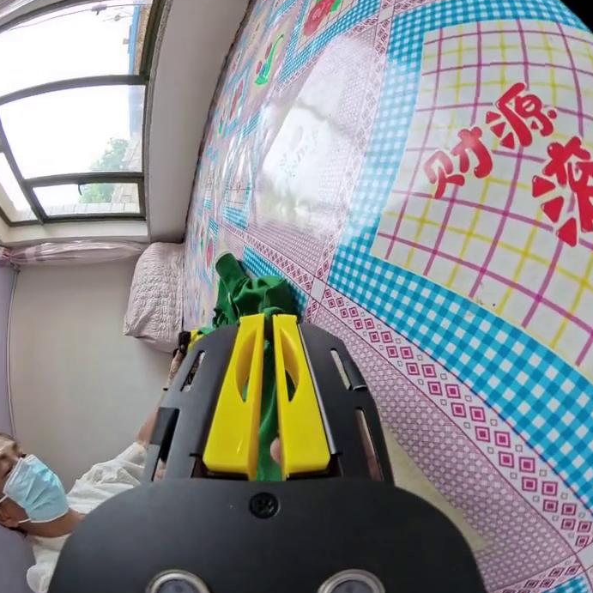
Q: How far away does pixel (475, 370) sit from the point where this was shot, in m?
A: 0.113 m
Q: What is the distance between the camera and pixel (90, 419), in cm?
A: 192.9 cm
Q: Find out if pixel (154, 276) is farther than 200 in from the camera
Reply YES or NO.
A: NO
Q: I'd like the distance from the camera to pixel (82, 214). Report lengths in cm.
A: 202.5 cm
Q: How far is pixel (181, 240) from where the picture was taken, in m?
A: 2.626 m
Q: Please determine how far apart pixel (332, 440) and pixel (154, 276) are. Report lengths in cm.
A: 273.9 cm
